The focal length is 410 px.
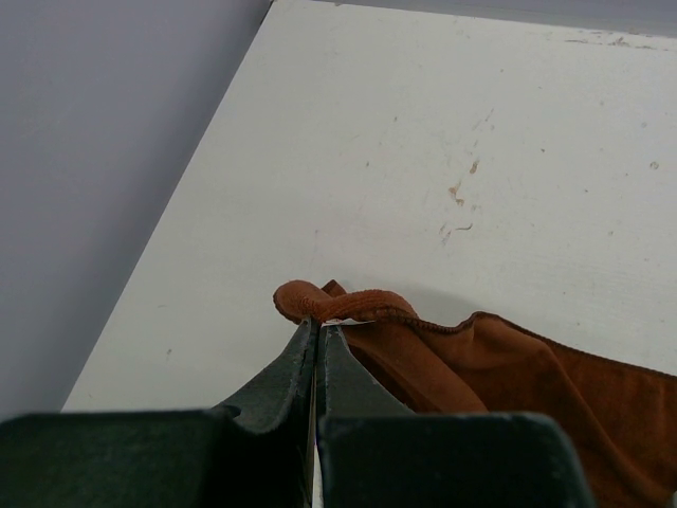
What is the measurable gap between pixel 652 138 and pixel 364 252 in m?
0.30

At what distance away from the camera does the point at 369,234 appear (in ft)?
1.32

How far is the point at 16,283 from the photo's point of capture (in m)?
0.36

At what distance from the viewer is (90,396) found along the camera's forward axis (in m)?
0.39

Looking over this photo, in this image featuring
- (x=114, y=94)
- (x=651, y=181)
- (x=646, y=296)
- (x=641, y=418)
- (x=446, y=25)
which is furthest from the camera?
(x=446, y=25)

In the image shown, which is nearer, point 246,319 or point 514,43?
point 246,319

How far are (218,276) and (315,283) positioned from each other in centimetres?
10.2

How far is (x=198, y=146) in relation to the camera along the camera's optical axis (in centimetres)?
48.1

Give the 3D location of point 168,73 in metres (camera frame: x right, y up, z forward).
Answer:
(-0.198, 0.206, 0.457)

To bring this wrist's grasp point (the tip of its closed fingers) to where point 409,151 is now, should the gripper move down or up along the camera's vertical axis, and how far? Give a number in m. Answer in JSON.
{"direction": "up", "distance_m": 0.134}

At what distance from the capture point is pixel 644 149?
0.39 m

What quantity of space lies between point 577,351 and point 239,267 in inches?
12.33

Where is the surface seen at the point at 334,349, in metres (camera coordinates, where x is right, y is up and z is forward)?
(-0.003, -0.025, 0.112)

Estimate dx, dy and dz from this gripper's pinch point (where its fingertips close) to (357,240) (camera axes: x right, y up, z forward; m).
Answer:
(0.020, 0.041, 0.255)

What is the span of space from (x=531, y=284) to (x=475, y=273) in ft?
0.16

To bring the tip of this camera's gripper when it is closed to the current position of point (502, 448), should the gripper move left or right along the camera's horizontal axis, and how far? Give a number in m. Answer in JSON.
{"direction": "right", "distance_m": 0.020}

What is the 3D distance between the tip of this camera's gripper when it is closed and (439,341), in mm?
213

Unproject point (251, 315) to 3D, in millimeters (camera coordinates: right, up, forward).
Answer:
(-90, -56, 394)

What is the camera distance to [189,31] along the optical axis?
0.47m

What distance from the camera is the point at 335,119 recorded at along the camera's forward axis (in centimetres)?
46.1

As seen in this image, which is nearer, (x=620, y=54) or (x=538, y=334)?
(x=538, y=334)

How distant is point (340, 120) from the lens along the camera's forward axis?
1.506 feet

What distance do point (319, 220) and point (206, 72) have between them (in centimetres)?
25.8

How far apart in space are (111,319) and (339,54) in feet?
1.29

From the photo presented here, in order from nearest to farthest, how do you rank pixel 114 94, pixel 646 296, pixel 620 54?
pixel 646 296
pixel 114 94
pixel 620 54

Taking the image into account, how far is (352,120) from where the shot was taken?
456 mm

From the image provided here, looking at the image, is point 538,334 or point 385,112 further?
point 385,112
